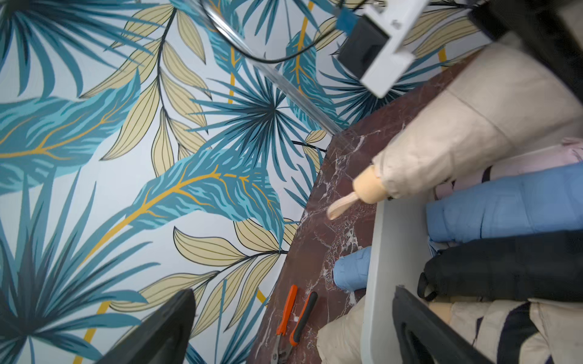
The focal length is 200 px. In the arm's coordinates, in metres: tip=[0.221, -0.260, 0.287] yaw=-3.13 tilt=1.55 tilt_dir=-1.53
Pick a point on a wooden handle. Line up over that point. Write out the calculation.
Wooden handle: pixel (365, 189)
Going straight down, the gripper lands: below the picture
Gap right in the picture ≈ 0.042 m
Gap up in the picture ≈ 0.095 m
Picture right, in the arm's axes = (cos(yaw), sin(yaw)) = (cos(-3.13), sin(-3.13)) = (-1.000, -0.012)
Picture up, in the arm's axes = (-sin(yaw), cos(yaw)) = (0.012, -1.000)
Move = gap right × picture right + gap up × picture up = 0.042 × (-1.000, -0.012) + 0.095 × (0.012, -1.000) = (-0.041, -0.096) m
New position = tip + move = (0.221, -0.260) + (-0.041, -0.096) = (0.180, -0.356) m
Length of the move = √((-0.041)² + (-0.096)²) = 0.104 m
Already lined up (within 0.02 m)? 0.104 ≥ 0.02, so no
